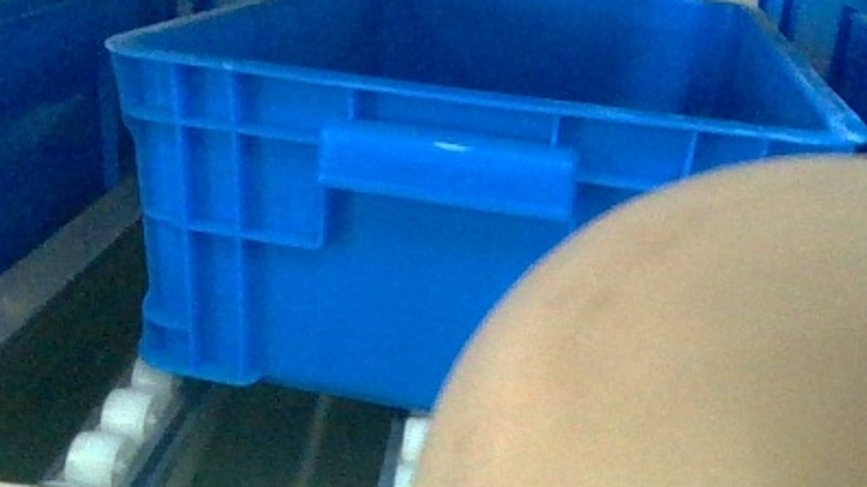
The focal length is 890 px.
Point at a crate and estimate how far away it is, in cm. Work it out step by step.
Pixel: (437, 116)
Opposite edges: (145, 215), (864, 138)
Span in pixels = sqrt((864 - 145)^2 + (215 - 138)^2) = 723 px
Physical span ≈ 31.4 cm
Depth = focal length * physical span / span in pixels = 890 * 31.4 / 723 = 38.7 cm
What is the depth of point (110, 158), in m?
0.619
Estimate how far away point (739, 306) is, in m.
0.079
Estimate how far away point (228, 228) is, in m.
0.403
